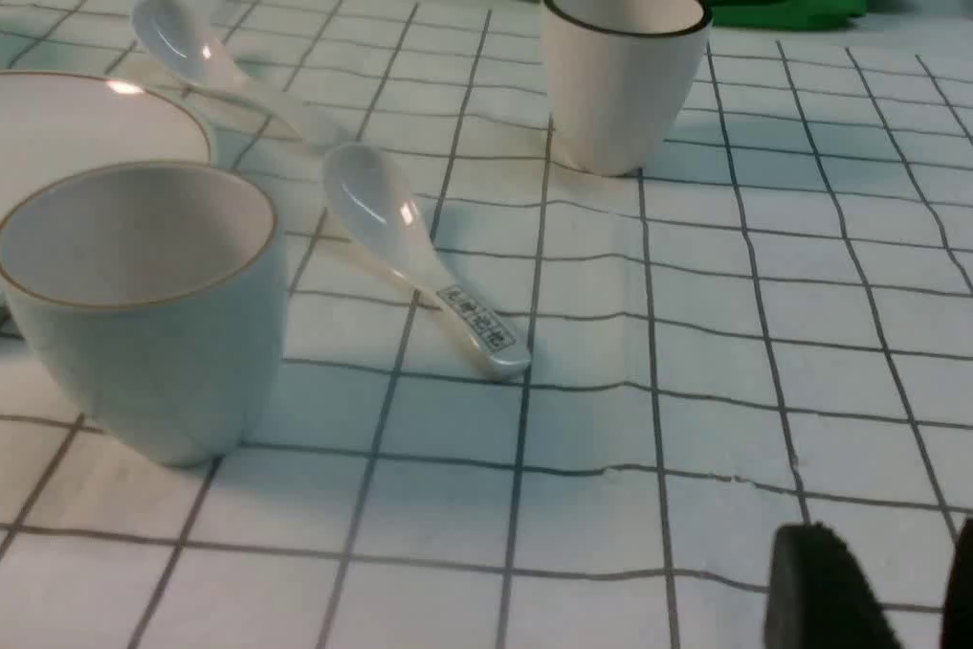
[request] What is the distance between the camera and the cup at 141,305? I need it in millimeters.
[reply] 215mm
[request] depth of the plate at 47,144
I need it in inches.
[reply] 15.2in
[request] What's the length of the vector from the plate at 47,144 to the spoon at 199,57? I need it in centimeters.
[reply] 11.8cm
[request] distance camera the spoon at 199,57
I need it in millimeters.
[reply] 478mm
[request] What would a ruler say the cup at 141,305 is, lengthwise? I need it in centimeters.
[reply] 9.3cm
